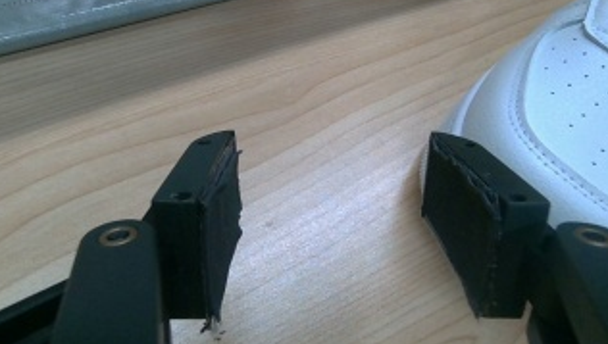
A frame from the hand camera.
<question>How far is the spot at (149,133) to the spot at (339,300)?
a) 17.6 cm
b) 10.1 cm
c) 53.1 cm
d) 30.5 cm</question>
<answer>b</answer>
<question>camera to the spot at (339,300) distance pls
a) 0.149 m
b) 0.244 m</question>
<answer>a</answer>
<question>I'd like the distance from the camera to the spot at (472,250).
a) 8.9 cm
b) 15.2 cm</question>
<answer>a</answer>
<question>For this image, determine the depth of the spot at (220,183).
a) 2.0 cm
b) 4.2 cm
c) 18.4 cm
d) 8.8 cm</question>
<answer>d</answer>
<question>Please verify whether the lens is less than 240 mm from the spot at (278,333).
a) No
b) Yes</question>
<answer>b</answer>
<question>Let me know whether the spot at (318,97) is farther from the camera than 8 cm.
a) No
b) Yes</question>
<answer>b</answer>
